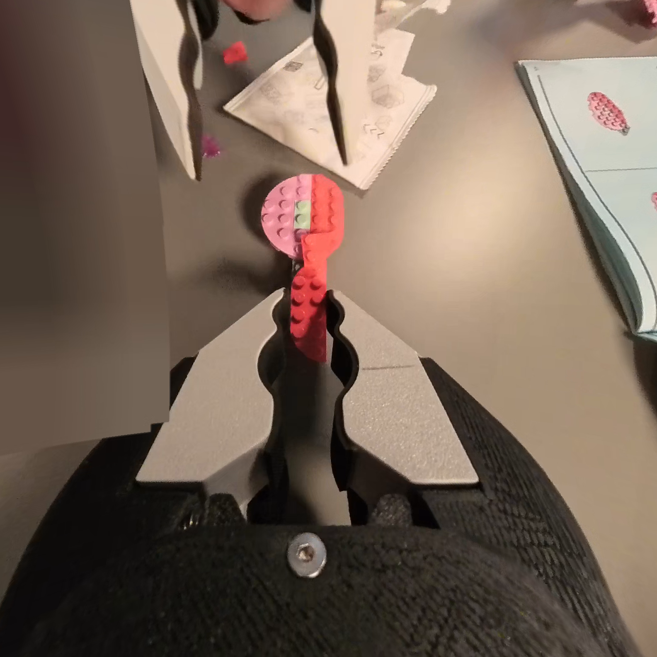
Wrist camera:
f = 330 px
- ok so point (292,488) and point (575,40), which one is further away from the camera in this shot
= point (575,40)
- ok so point (503,493) and point (606,454), which one is further away from the camera in this shot
= point (606,454)
- ok so point (385,309) and point (542,585), which one is further away from the camera in this shot
= point (385,309)
- Estimate the true distance between point (292,488) and point (575,40). I need it in millimeters.
= 352
